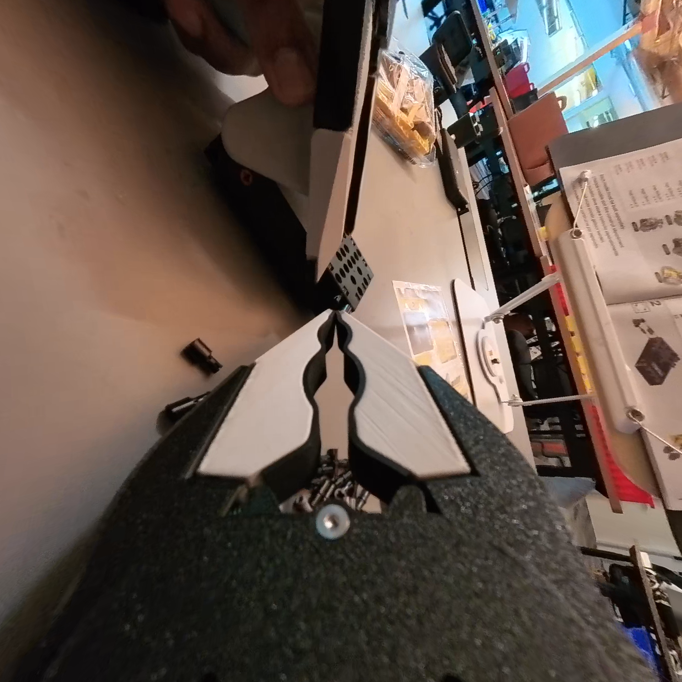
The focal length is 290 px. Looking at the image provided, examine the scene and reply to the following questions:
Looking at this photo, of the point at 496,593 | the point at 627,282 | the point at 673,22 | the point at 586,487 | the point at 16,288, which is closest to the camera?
the point at 496,593

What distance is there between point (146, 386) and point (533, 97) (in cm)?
382.6

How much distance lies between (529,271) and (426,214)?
171.1 centimetres

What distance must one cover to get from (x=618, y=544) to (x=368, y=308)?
6.32 metres

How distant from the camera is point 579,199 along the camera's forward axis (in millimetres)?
330

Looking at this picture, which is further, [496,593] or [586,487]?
[586,487]

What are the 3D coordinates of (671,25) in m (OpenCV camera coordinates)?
(4.902, -4.676, 4.244)

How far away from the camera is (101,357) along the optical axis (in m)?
0.10

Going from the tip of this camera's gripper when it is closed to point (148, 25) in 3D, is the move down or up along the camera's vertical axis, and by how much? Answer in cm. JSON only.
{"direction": "up", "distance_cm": 14.2}

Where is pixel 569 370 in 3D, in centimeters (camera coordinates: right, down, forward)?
(114.2, 14.8, 143.0)

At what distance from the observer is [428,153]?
37.2 cm

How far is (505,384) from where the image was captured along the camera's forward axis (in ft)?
1.53

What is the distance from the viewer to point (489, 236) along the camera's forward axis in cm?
177.1

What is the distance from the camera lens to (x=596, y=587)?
4.9 centimetres

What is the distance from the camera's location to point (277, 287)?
0.17 metres

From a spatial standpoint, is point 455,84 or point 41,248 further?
point 455,84

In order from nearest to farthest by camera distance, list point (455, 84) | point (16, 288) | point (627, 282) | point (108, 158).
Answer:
1. point (16, 288)
2. point (108, 158)
3. point (627, 282)
4. point (455, 84)

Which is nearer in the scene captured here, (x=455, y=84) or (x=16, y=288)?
(x=16, y=288)

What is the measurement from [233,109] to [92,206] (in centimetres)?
6.9

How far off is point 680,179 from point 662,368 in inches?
8.20

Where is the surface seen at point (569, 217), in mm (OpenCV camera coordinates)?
(264, -143, 331)

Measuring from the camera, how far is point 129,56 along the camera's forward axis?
0.13 m

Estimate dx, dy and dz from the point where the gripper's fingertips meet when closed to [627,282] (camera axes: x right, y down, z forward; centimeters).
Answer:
(28.9, -4.4, 13.6)

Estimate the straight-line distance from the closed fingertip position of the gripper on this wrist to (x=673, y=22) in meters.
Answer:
7.93

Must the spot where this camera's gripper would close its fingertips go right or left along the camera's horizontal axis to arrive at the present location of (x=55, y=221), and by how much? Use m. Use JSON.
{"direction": "left", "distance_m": 0.098}

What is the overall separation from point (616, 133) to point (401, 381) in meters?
0.48

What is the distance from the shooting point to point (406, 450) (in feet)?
0.23
